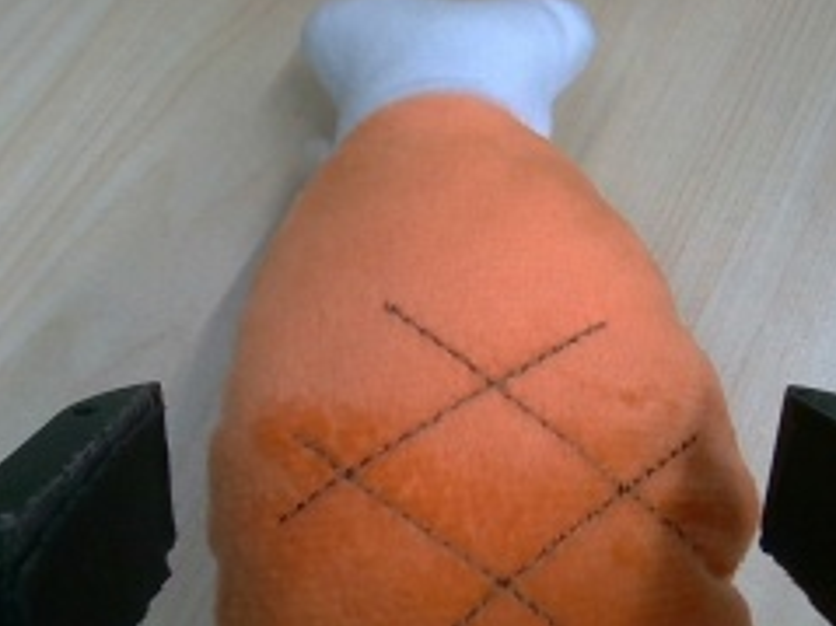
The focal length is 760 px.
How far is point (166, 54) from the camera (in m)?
0.163
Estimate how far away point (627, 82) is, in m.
0.163
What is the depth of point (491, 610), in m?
0.090
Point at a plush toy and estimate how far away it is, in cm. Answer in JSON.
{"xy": [487, 498], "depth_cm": 9.3}
